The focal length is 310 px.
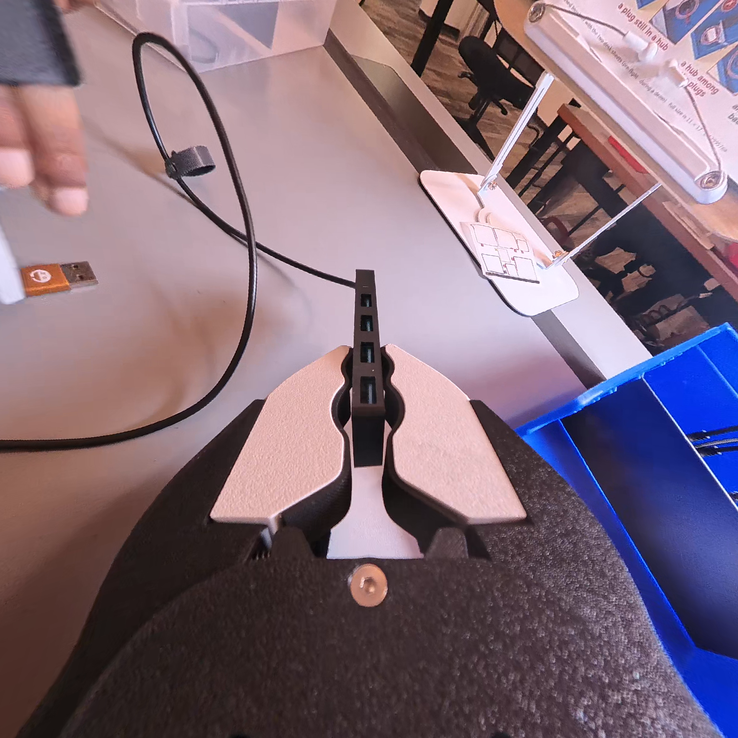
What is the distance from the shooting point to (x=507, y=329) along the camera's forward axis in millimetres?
315

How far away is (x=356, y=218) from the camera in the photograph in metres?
0.30

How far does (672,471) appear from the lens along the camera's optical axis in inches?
8.49

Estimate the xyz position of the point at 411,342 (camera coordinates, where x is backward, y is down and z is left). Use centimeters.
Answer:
(-25.3, -2.2, -3.5)

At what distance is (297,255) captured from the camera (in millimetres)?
244

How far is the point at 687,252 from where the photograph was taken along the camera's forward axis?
1.18m

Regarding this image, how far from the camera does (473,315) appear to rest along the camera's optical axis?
303 mm

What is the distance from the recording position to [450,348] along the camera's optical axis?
26.8cm

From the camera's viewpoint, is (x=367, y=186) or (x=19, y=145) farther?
(x=367, y=186)

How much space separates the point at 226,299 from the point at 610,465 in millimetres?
317

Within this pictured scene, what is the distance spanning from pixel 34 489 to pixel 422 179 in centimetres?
42.5

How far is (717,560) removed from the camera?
8.01 inches

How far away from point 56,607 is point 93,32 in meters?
0.42

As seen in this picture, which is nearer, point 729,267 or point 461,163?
point 461,163

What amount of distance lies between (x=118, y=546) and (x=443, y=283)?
0.30 meters

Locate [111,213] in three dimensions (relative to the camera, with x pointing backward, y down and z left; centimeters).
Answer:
(-19.6, -9.9, 16.3)

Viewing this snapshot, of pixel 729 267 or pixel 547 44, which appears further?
pixel 729 267
